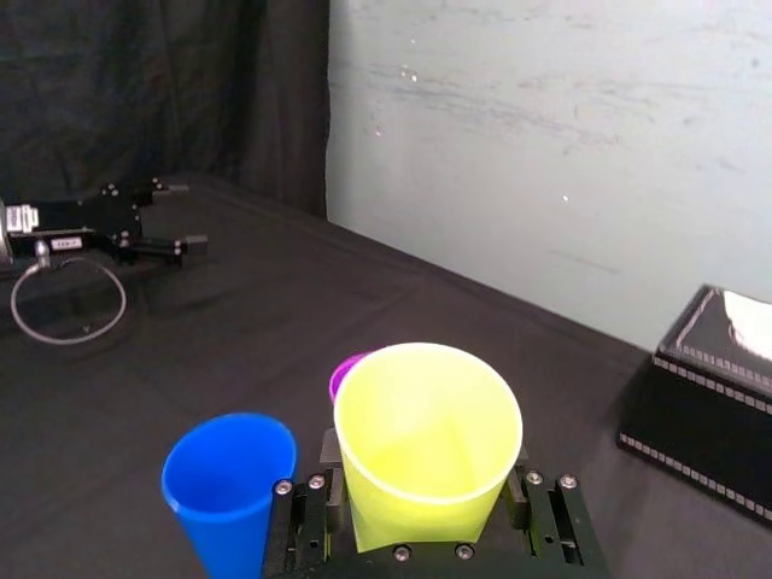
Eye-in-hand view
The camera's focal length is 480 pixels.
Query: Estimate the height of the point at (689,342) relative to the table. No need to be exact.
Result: 96 mm.
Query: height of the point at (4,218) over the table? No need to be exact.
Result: 121 mm.
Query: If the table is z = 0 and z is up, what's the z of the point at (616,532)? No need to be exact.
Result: 0 mm.
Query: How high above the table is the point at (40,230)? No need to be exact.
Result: 112 mm.
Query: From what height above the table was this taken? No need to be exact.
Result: 274 mm.
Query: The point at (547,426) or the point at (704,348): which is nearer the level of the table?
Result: The point at (547,426).
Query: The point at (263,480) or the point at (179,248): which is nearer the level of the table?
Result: The point at (263,480).
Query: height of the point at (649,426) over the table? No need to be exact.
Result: 33 mm.
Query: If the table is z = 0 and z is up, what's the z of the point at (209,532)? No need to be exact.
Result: 72 mm.
